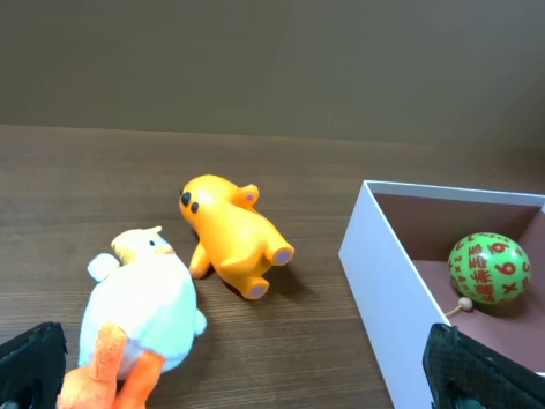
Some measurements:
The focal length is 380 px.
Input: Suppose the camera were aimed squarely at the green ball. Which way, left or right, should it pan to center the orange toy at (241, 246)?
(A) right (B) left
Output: (B)
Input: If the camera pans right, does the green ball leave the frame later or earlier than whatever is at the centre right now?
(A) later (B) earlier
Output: (A)
